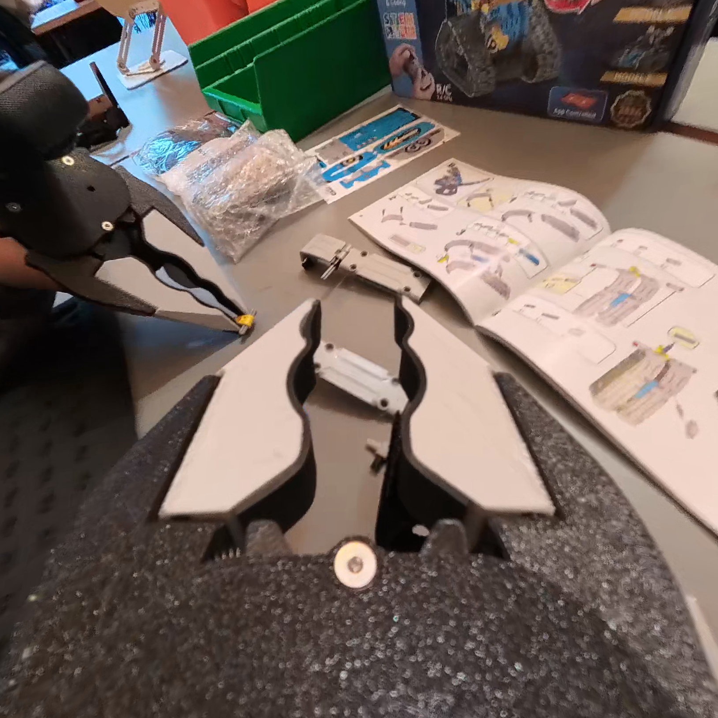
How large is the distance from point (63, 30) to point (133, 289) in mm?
3183

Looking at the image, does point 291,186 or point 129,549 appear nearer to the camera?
point 129,549

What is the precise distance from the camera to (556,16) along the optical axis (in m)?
0.28

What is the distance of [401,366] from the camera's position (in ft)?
0.36

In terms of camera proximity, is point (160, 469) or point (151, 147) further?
point (151, 147)

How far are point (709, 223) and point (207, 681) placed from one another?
35.3 cm

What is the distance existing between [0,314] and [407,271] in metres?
0.32

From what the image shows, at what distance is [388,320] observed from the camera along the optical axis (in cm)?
26.5

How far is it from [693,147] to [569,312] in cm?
21.9

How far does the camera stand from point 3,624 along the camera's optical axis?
190 mm

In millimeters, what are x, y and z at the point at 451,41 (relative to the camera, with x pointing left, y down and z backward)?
(-100, -343, -360)

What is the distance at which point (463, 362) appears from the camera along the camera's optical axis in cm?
9.7

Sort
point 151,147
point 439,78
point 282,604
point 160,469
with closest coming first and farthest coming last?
point 282,604 < point 160,469 < point 439,78 < point 151,147

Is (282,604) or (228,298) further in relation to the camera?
(228,298)

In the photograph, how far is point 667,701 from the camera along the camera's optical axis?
4.2 centimetres

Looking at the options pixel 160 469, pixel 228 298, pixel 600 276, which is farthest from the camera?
pixel 228 298

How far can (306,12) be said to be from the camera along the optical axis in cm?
53.3

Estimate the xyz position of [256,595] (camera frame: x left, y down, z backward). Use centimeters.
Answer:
(1.4, 3.2, -5.1)

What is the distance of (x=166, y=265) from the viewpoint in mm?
280

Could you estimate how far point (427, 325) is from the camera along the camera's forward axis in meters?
0.11

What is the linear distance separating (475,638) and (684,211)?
1.098 ft

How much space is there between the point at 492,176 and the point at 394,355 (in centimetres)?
20.5

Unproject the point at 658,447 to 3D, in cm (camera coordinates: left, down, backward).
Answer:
(-14.6, 4.2, -17.6)
